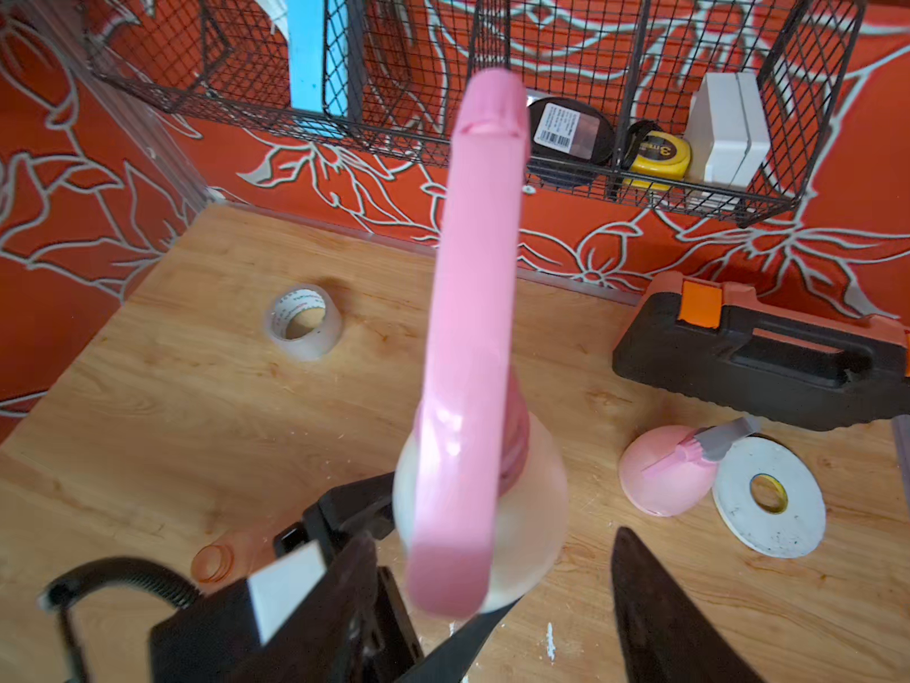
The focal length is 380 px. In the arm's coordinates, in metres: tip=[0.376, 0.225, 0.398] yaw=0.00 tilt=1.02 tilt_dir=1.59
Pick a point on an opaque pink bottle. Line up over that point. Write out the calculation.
Opaque pink bottle: pixel (665, 479)
Spot straight below the gripper: (505, 580)
Offset right in the image: about 0.148 m
Offset up in the image: about 0.074 m
Image right, in the arm's axes = (cos(yaw), sin(yaw)) = (cos(0.00), sin(0.00)) = (1.000, 0.000)
Image up, in the arm's axes = (-sin(yaw), cos(yaw)) = (0.000, 1.000)
Move = offset right * image right + offset up * image up = 0.148 * (1.000, 0.000) + 0.074 * (0.000, 1.000) = (0.148, 0.074) m
New position = tip + move = (0.376, 0.225) + (0.148, 0.074) = (0.524, 0.299) m
Length of the move = sqrt(0.148^2 + 0.074^2) = 0.165 m
Lined up before moving (within 0.02 m)? 0.165 >= 0.02, so no
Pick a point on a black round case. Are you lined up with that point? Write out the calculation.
Black round case: pixel (571, 132)
Spot straight below the gripper: (505, 580)
Offset right in the image: about 0.059 m
Offset up in the image: about 0.299 m
Image right, in the arm's axes = (cos(yaw), sin(yaw)) = (cos(0.00), sin(0.00)) = (1.000, 0.000)
Image up, in the arm's axes = (-sin(yaw), cos(yaw)) = (0.000, 1.000)
Move = offset right * image right + offset up * image up = 0.059 * (1.000, 0.000) + 0.299 * (0.000, 1.000) = (0.059, 0.299) m
New position = tip + move = (0.376, 0.225) + (0.059, 0.299) = (0.435, 0.524) m
Length of the move = sqrt(0.059^2 + 0.299^2) = 0.305 m
Lined up (within 0.02 m)? 0.305 >= 0.02, so no
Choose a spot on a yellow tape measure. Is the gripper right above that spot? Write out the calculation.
Yellow tape measure: pixel (657, 157)
Spot straight below the gripper: (505, 580)
Offset right in the image: about 0.123 m
Offset up in the image: about 0.264 m
Image right, in the arm's axes = (cos(yaw), sin(yaw)) = (cos(0.00), sin(0.00)) = (1.000, 0.000)
Image up, in the arm's axes = (-sin(yaw), cos(yaw)) = (0.000, 1.000)
Move = offset right * image right + offset up * image up = 0.123 * (1.000, 0.000) + 0.264 * (0.000, 1.000) = (0.123, 0.264) m
New position = tip + move = (0.376, 0.225) + (0.123, 0.264) = (0.499, 0.489) m
Length of the move = sqrt(0.123^2 + 0.264^2) = 0.291 m
Lined up (within 0.02 m)? 0.291 >= 0.02, so no
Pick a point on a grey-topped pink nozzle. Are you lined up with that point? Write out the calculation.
Grey-topped pink nozzle: pixel (714, 439)
Spot straight below the gripper: (505, 580)
Offset right in the image: about 0.164 m
Offset up in the image: about 0.087 m
Image right, in the arm's axes = (cos(yaw), sin(yaw)) = (cos(0.00), sin(0.00)) = (1.000, 0.000)
Image up, in the arm's axes = (-sin(yaw), cos(yaw)) = (0.000, 1.000)
Move = offset right * image right + offset up * image up = 0.164 * (1.000, 0.000) + 0.087 * (0.000, 1.000) = (0.164, 0.087) m
New position = tip + move = (0.376, 0.225) + (0.164, 0.087) = (0.540, 0.312) m
Length of the move = sqrt(0.164^2 + 0.087^2) = 0.186 m
Lined up (within 0.02 m)? 0.186 >= 0.02, so no
